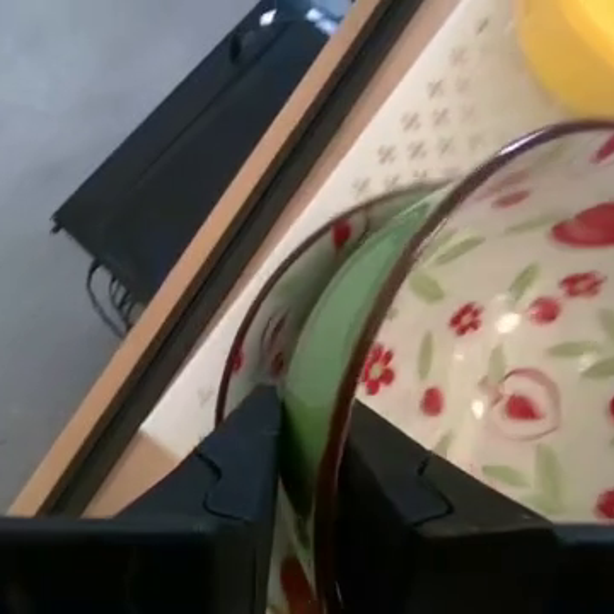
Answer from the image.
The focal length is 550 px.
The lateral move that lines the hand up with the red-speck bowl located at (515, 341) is 5.9 cm right.
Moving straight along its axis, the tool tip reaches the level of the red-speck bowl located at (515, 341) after 3.4 cm.
